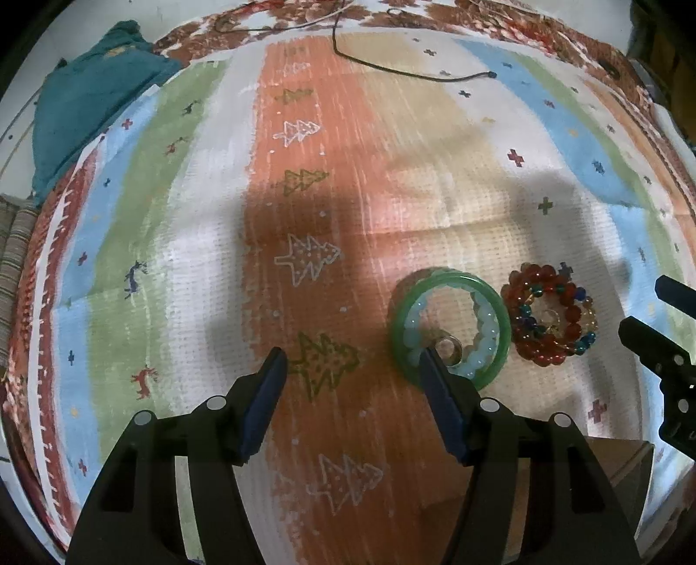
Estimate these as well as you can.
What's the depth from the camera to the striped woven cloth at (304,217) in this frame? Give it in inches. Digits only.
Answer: 6.7
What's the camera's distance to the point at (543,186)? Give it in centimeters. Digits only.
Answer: 17.6
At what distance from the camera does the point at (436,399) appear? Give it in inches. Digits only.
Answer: 3.6
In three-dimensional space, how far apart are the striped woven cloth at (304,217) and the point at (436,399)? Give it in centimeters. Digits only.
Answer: 13.5
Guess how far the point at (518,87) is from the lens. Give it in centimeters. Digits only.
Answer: 23.6
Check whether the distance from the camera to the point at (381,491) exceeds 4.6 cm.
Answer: yep
